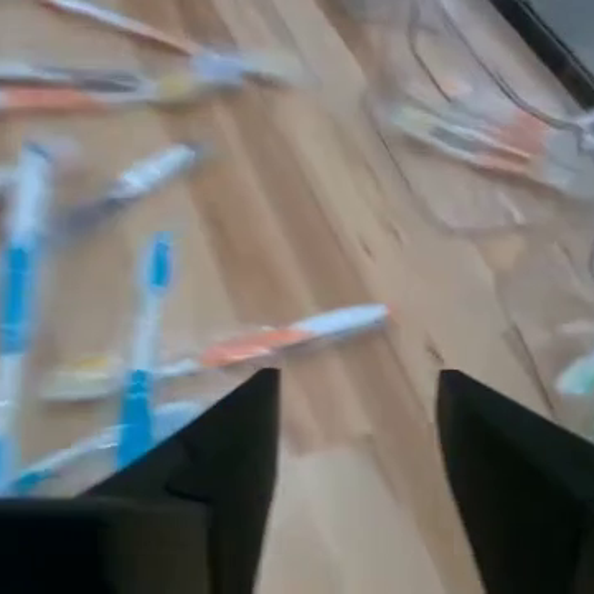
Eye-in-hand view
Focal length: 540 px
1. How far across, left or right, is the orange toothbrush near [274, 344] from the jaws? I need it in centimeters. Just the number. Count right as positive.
-2.9
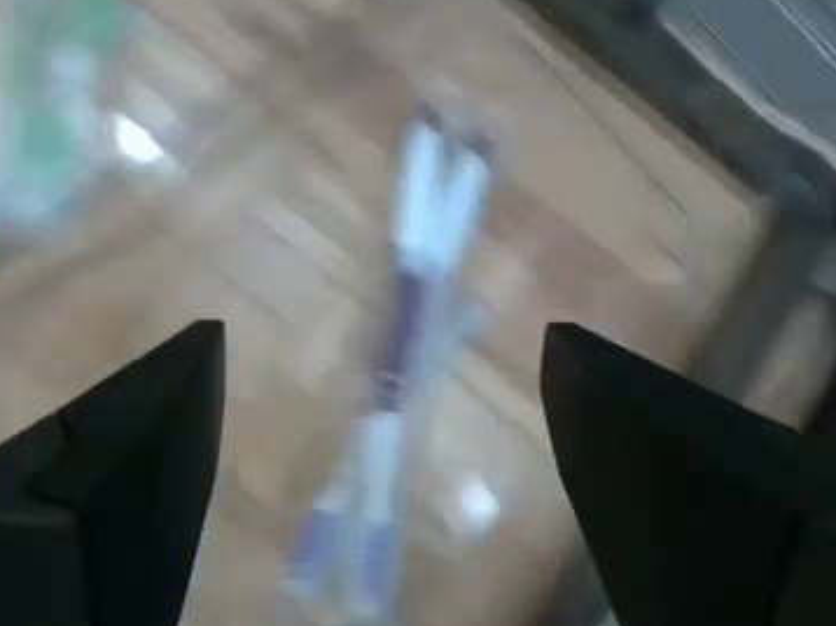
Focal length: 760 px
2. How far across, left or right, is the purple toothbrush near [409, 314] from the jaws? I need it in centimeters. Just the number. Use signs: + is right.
2.7
